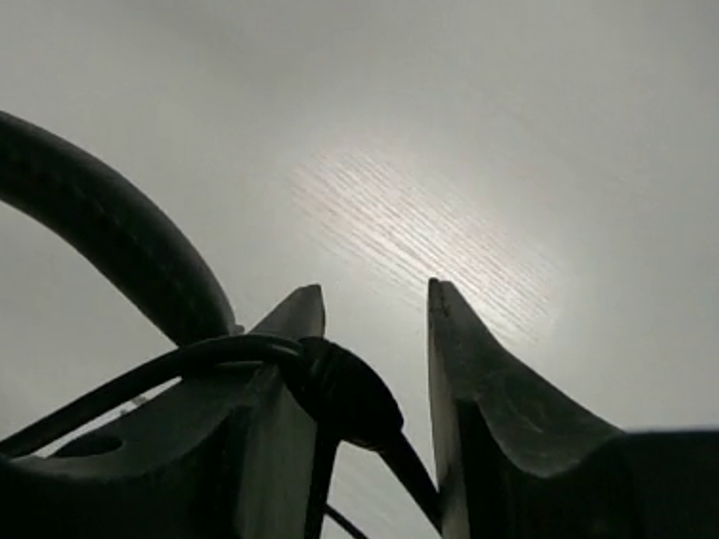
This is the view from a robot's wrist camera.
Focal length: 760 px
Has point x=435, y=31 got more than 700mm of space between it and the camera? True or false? false
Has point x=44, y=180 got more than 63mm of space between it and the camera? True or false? true
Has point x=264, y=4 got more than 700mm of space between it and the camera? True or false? false
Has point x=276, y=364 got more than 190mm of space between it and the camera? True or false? false
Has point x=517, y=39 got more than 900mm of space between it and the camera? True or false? false
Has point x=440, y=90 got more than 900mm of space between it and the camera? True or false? false
